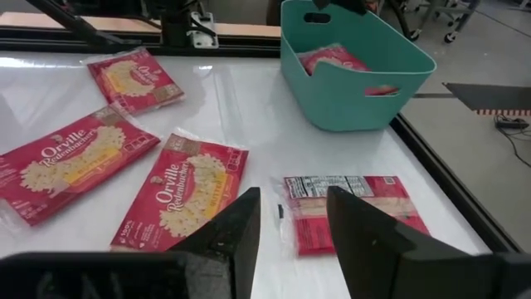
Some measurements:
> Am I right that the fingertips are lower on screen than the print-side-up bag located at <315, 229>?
no
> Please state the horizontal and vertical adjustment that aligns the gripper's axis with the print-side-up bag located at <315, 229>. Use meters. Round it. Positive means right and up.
(+0.04, -0.13)
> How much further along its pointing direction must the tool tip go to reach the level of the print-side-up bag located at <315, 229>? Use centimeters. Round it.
15
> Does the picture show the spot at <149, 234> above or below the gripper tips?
below
